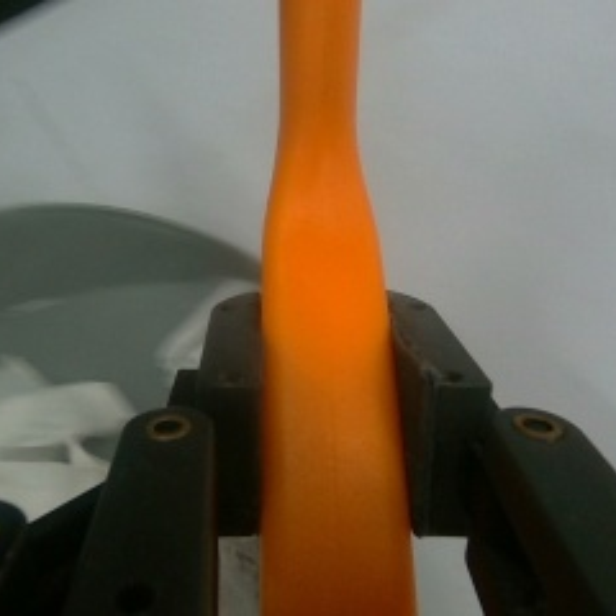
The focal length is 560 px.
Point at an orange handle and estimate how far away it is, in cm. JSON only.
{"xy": [334, 506], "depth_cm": 7.7}
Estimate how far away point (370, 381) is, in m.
0.087
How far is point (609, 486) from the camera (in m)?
0.059
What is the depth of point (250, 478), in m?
0.079
